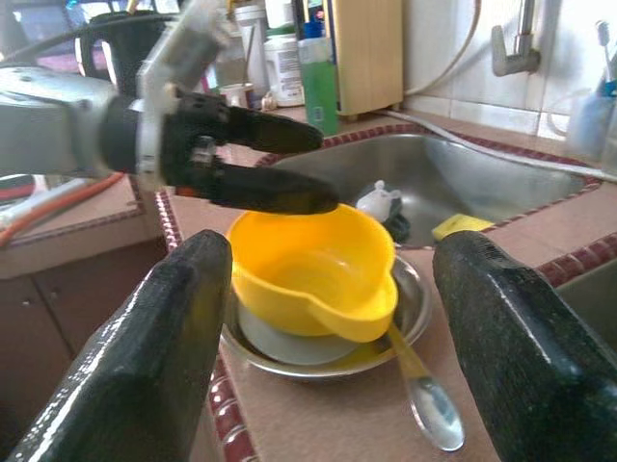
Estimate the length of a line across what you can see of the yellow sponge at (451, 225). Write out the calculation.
Actual span: about 7.7 cm
Edge pixels: (432, 230), (480, 219)
Span in pixels = sqrt((480 - 432)^2 + (230 - 219)^2) = 49 px
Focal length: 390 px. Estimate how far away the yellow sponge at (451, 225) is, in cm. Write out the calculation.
Depth = focal length * actual span / span in pixels = 390 * 7.7 / 49 = 61.3 cm
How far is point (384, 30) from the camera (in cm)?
75.3
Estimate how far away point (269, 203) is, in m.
0.240
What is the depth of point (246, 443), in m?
0.204
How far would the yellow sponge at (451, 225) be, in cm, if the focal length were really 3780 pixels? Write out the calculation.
Depth = focal length * actual span / span in pixels = 3780 * 7.7 / 49 = 594.0 cm
